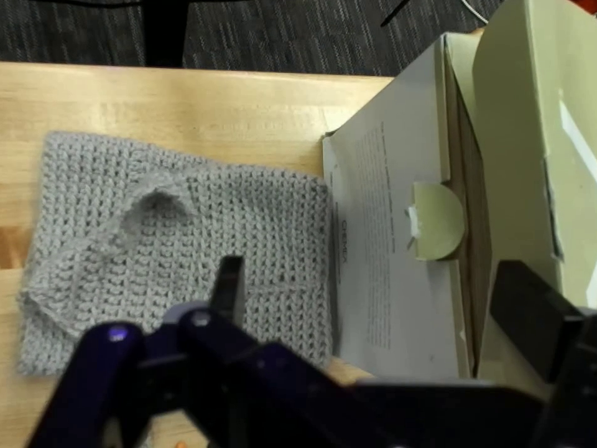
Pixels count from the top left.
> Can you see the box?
yes
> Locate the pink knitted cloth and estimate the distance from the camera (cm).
pink knitted cloth not visible
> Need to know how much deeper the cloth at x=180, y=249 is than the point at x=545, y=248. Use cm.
around 13.5 centimeters
